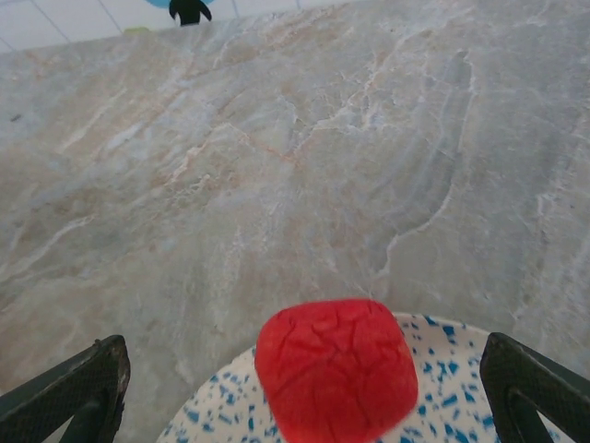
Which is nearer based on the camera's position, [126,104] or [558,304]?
[558,304]

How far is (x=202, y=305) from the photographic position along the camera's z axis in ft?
0.695

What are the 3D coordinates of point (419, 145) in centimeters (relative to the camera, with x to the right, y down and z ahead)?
(7.5, -4.7, 22.3)

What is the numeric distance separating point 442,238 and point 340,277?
0.059 metres

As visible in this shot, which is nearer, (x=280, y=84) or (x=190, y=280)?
(x=190, y=280)

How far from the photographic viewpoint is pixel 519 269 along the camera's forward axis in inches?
7.11

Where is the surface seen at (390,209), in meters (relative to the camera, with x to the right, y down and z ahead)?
(0.054, -0.008, 0.210)

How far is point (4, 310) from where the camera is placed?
243 millimetres

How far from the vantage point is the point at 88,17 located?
0.362m

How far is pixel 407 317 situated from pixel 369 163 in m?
0.099

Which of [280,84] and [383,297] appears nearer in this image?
[383,297]

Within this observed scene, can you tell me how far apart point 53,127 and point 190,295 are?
8.60 inches

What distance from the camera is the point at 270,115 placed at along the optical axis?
0.261m

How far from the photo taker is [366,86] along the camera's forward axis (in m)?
0.252

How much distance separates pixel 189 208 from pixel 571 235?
0.727ft

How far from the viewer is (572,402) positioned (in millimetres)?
64

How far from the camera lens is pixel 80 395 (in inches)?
2.95

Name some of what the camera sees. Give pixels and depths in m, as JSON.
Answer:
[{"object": "speckled plate", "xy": [442, 406], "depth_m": 0.159}, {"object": "red fruit", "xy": [336, 370], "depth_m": 0.123}]
